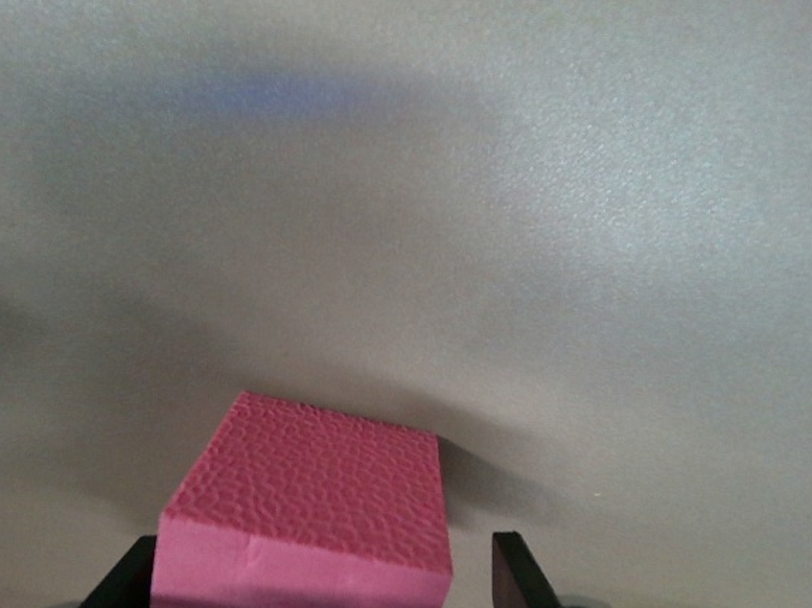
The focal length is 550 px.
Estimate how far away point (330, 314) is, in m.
0.151
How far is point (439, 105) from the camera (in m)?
0.132
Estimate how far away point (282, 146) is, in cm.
13.7
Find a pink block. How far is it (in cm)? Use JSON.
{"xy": [303, 566], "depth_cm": 10.9}
